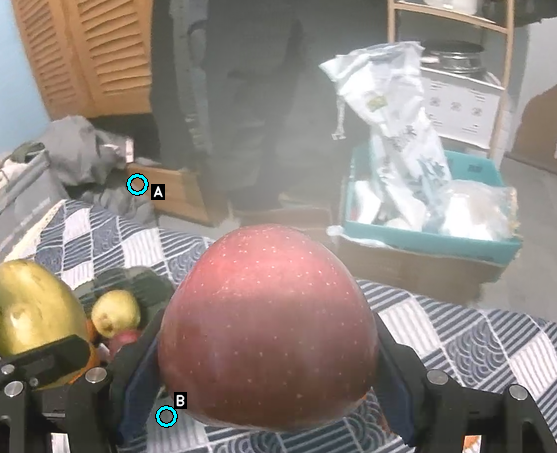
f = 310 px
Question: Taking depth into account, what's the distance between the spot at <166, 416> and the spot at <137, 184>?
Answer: Best guess: 897 millimeters.

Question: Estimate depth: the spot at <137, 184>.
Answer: About 999 millimeters.

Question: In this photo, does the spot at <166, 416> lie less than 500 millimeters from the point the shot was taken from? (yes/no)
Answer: Yes.

